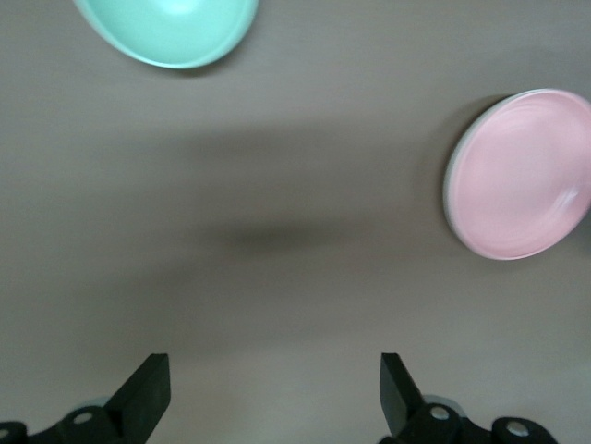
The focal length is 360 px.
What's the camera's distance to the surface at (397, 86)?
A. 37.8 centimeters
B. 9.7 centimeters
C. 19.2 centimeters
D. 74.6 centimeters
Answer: A
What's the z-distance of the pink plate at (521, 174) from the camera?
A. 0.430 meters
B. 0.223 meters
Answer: A
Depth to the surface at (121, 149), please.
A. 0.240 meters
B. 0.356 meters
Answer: B
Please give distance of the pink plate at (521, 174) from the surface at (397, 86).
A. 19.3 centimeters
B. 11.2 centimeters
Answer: A
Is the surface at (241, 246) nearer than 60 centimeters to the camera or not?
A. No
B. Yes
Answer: B
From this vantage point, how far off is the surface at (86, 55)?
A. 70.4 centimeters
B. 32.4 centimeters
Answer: B
